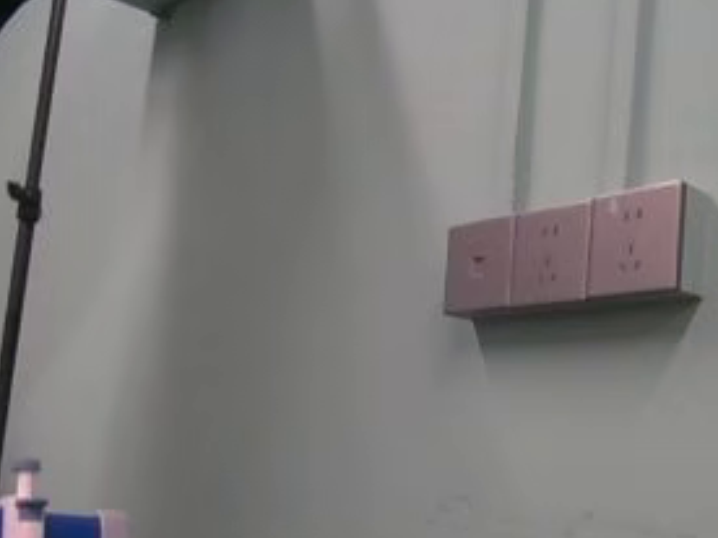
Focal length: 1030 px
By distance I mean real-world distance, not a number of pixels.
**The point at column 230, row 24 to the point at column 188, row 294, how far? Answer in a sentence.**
The segment joining the point at column 230, row 24 and the point at column 188, row 294 has a length of 0.39 meters.

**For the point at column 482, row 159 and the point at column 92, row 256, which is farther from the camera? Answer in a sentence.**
Of the point at column 482, row 159 and the point at column 92, row 256, the more distant from the viewpoint is the point at column 92, row 256.

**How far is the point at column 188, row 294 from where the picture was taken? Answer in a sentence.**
Seen from the camera, the point at column 188, row 294 lies at a depth of 1.46 meters.

